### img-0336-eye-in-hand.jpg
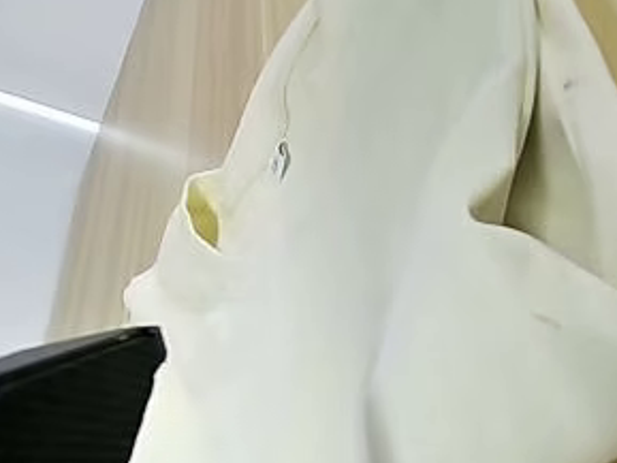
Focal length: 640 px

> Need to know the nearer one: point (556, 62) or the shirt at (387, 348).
Point (556, 62)
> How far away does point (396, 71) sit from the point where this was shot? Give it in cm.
20.6 cm
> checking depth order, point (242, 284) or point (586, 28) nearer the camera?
Point (586, 28)
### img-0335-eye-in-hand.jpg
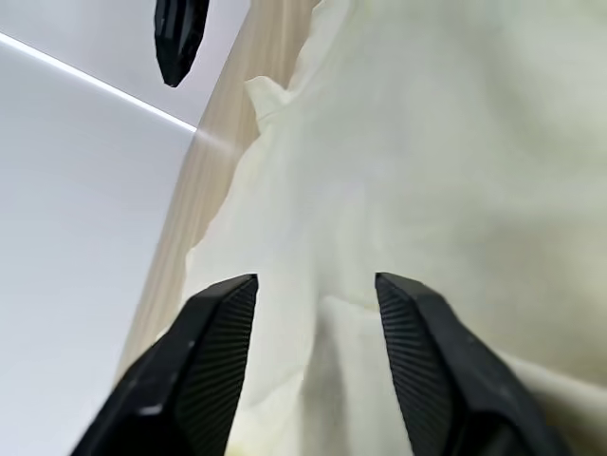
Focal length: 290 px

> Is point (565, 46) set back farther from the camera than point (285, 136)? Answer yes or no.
No
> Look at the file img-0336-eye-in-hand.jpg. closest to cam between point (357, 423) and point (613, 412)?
Point (613, 412)
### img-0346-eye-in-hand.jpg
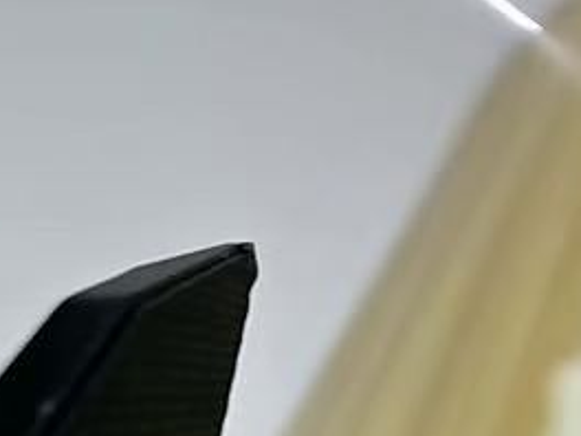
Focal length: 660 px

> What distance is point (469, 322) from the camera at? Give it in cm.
50.8 cm
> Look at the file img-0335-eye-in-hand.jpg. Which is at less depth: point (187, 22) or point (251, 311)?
Point (251, 311)
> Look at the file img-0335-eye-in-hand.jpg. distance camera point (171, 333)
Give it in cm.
6.3 cm
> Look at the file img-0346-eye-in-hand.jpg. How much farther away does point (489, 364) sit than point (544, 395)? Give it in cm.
8.6 cm
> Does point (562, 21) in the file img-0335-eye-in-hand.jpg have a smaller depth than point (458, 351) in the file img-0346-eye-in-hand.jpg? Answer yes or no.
Yes
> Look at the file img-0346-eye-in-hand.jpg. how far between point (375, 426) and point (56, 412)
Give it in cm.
52.8 cm
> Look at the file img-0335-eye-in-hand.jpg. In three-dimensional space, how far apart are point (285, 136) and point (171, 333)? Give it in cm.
23.7 cm
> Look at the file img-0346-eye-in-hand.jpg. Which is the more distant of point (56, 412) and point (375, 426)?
Point (375, 426)
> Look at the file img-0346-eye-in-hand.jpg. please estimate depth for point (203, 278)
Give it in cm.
8.6 cm
